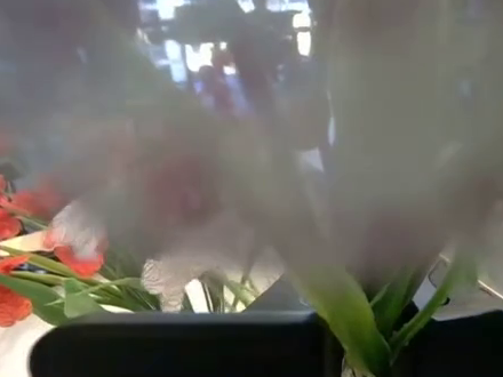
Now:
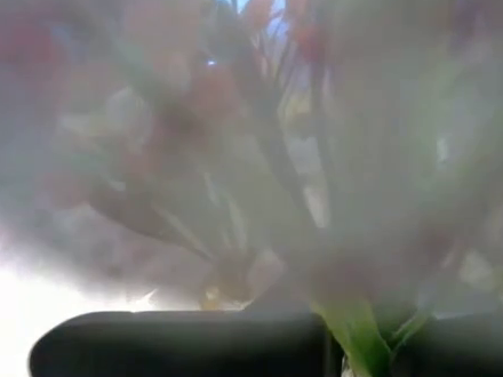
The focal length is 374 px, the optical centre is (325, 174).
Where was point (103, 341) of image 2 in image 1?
on the gripper
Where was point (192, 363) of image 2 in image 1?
on the gripper
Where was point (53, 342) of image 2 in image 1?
on the gripper
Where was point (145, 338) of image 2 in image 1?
on the gripper
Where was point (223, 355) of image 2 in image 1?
on the gripper
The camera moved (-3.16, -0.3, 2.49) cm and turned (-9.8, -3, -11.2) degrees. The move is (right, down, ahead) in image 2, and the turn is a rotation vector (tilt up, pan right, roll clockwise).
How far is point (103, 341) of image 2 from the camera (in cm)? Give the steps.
Same point in image 1: it moves with the camera, so can't triangulate
Estimated depth ≈ 3.3 cm
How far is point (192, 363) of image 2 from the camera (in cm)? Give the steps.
Same point in image 1: it moves with the camera, so can't triangulate
Estimated depth ≈ 3.6 cm
